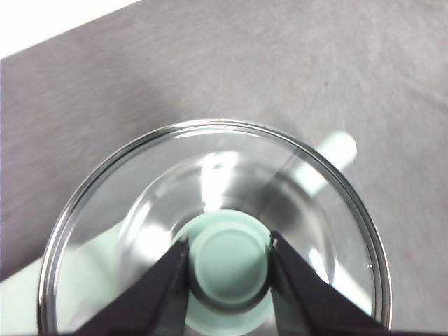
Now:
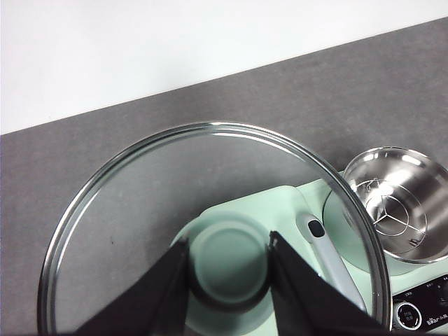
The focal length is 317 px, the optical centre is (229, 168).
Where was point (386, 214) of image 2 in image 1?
hidden
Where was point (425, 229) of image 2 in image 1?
hidden
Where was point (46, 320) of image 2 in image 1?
moved
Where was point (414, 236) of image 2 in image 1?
hidden
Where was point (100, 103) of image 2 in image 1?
out of view
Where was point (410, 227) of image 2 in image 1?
hidden
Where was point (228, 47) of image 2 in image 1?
out of view
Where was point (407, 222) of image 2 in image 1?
hidden
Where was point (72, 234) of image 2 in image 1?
moved
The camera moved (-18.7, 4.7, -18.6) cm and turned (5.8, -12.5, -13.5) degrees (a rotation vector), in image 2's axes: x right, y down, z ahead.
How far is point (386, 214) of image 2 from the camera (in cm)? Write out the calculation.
Match in image 1: hidden, so can't triangulate
Depth by eye: about 47.6 cm
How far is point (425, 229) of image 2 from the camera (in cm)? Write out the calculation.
Match in image 1: hidden, so can't triangulate
Depth by eye: about 46.0 cm
